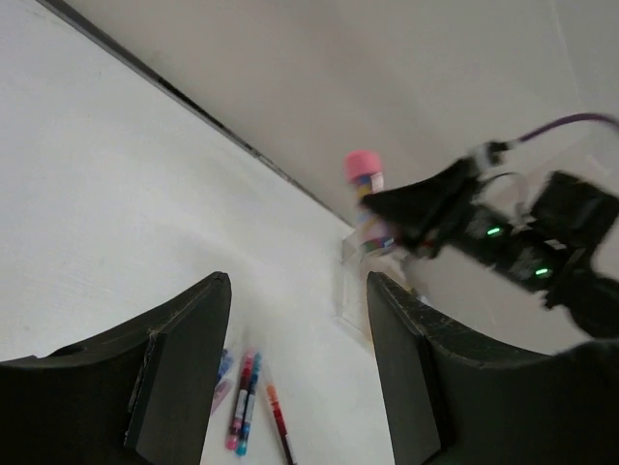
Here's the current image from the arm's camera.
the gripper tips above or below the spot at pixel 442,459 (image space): above
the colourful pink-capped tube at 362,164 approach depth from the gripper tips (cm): 26.7
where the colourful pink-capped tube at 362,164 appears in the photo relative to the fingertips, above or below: above
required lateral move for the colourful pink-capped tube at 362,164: right
